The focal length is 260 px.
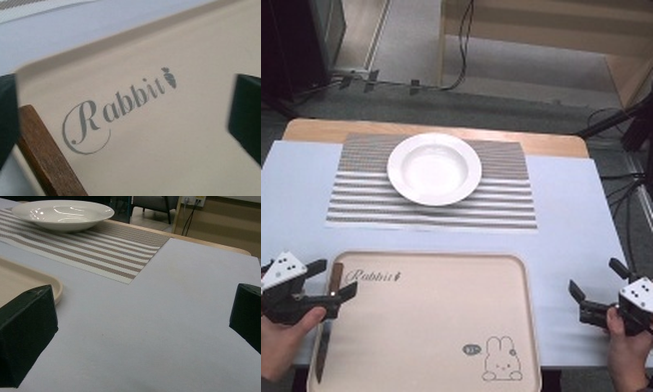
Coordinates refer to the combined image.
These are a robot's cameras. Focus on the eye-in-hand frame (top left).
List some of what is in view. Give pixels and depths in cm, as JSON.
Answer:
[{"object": "beige tray", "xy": [214, 60], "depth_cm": 23.3}, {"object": "brown wooden handle", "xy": [53, 171], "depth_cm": 12.3}]

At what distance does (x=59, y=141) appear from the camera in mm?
144

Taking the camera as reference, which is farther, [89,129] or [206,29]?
[206,29]

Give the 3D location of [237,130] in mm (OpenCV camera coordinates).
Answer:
(37, 11, 98)

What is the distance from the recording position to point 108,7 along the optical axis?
0.24 metres

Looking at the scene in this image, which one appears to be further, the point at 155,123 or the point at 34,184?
the point at 155,123

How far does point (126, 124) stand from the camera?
16.6cm

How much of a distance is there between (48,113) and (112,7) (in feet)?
0.45

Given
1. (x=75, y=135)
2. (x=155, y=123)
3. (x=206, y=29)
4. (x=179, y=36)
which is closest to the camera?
(x=75, y=135)

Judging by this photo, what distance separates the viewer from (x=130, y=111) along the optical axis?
17.3cm

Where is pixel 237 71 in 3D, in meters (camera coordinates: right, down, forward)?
(0.090, -0.023, 0.234)

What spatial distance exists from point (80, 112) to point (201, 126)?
8.3cm

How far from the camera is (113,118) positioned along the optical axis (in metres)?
0.17

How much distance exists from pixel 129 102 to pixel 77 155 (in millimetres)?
52

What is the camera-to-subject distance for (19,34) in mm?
187

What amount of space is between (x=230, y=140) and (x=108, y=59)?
0.330 feet

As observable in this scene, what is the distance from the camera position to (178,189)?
0.502 feet

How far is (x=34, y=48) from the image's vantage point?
0.601ft
